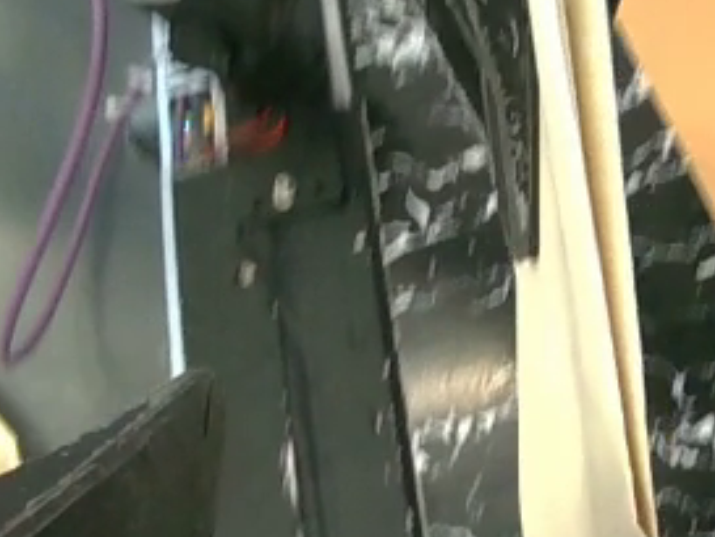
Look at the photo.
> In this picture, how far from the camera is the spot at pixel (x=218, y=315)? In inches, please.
24.6
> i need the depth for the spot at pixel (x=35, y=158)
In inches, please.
28.0
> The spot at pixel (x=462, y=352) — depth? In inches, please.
22.7
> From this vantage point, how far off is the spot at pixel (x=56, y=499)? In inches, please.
4.0
